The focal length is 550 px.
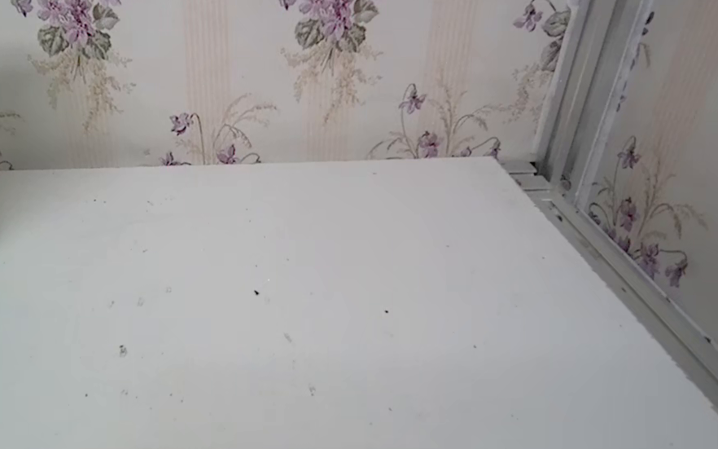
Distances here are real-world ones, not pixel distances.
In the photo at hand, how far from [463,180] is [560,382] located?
208 mm

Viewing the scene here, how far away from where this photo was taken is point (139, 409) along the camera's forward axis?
0.252 metres

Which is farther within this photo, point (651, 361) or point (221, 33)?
point (221, 33)

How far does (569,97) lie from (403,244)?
25.0 cm

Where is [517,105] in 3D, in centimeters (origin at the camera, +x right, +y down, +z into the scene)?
(14.0, -10.4, 56.2)

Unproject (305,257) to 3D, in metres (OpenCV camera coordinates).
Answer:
(-0.039, 0.021, 0.372)

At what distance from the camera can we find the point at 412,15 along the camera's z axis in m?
0.497

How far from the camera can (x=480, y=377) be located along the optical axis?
30.4 centimetres

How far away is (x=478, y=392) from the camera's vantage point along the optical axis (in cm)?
29.5

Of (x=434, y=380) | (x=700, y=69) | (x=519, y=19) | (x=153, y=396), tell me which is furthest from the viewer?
(x=519, y=19)

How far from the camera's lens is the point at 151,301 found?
0.315 metres

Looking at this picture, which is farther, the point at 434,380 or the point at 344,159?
the point at 344,159

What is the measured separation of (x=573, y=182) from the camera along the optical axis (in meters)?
0.577

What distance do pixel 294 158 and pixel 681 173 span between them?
30.4 centimetres

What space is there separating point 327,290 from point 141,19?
10.73 inches

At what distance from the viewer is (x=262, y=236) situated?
1.266 ft

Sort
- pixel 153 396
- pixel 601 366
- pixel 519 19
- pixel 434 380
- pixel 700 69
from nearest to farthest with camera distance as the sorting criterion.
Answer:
pixel 153 396 → pixel 434 380 → pixel 601 366 → pixel 700 69 → pixel 519 19

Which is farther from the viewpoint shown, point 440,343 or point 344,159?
point 344,159

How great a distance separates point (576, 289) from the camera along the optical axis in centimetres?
37.8

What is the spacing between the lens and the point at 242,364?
28.6 centimetres

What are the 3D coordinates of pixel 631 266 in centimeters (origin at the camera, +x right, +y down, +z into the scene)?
(21.2, 3.2, 50.6)

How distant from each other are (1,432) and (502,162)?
48.8cm

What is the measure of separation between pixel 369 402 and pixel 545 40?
1.254ft
